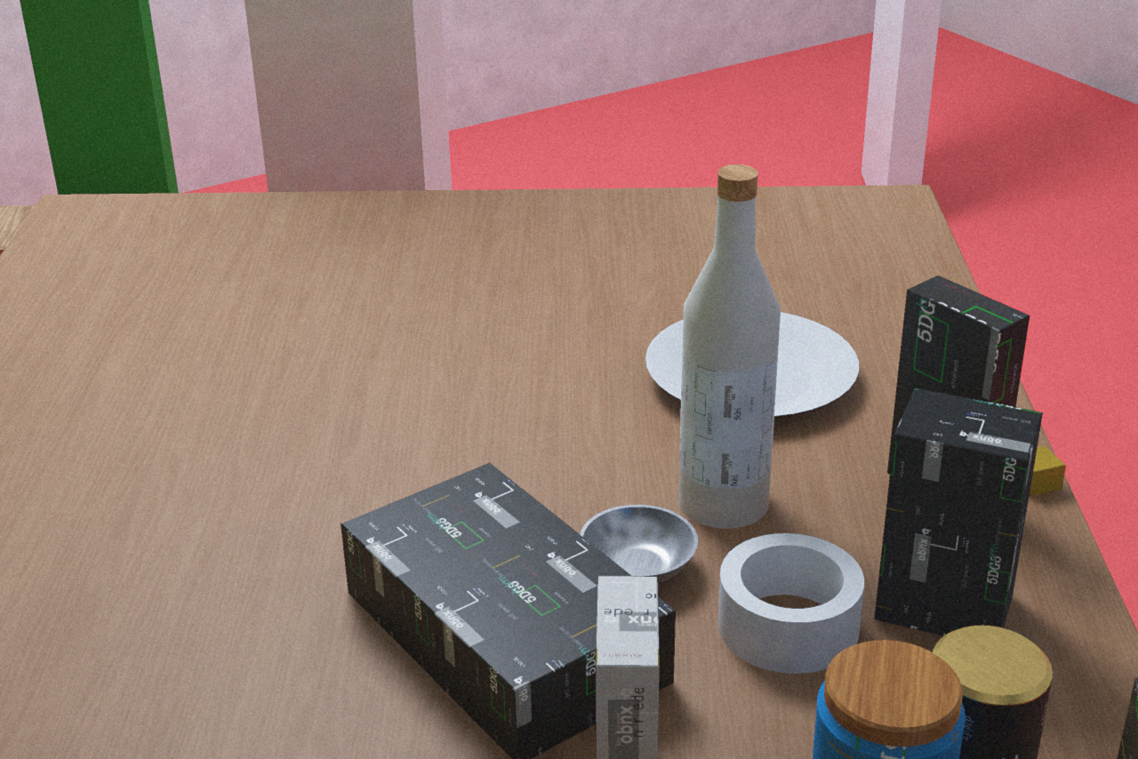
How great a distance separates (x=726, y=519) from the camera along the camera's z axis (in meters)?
1.294

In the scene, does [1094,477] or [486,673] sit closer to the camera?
[486,673]

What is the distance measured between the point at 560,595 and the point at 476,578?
0.210ft

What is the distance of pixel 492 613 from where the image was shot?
110.3 cm

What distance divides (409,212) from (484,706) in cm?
86.9

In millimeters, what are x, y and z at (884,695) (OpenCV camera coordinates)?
(184, 185, 920)

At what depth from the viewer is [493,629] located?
3.570 ft

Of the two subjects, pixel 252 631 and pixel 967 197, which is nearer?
pixel 252 631

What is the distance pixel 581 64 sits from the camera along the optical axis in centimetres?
401.2

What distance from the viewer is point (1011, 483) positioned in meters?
1.092

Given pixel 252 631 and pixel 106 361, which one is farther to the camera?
pixel 106 361

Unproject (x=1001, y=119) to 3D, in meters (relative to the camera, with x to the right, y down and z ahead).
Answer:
(1.072, -0.645, 3.905)

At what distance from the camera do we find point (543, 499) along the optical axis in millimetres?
1339

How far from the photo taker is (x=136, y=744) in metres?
1.094

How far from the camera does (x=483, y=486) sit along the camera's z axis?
123.6 cm

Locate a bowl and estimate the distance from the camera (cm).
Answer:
[644,539], 127.6 cm

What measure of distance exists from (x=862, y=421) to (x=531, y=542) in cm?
40.4

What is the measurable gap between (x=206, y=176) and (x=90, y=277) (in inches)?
77.31
